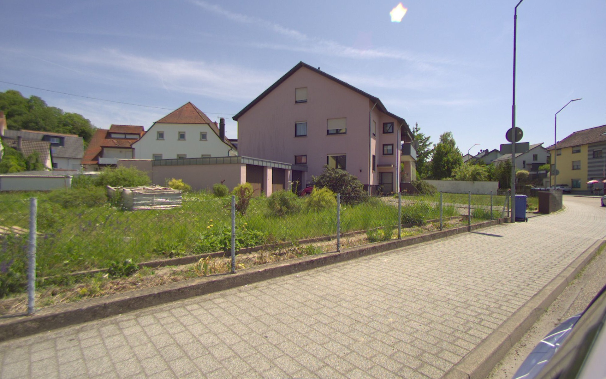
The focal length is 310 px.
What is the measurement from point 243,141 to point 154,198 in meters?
20.2

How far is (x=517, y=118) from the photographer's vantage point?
12267 millimetres

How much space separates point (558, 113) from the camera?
99.7 feet

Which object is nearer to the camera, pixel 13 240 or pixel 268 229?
pixel 13 240

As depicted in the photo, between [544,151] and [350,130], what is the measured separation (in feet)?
239

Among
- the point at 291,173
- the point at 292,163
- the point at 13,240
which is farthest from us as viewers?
the point at 292,163

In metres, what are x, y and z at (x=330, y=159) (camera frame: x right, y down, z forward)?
(2.67, -2.15, 26.45)

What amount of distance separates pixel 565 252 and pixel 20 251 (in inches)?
386

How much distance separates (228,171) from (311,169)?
32.1ft

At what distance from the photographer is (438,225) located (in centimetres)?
970

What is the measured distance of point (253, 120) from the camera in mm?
29212

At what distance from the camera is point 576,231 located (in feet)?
33.4

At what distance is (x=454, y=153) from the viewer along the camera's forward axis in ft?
165

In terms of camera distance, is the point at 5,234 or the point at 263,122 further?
the point at 263,122

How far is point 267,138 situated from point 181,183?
1168 cm

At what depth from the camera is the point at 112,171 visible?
17341 mm

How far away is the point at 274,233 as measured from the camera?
6759 millimetres

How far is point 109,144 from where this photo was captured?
174 ft

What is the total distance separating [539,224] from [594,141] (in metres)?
51.5

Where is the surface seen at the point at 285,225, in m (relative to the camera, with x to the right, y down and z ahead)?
(-0.32, 0.88, 7.28)

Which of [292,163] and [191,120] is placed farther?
[191,120]

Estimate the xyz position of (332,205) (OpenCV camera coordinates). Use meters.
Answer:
(1.09, 0.60, 10.26)

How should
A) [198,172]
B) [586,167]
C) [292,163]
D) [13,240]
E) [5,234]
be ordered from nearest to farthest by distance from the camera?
[13,240], [5,234], [198,172], [292,163], [586,167]
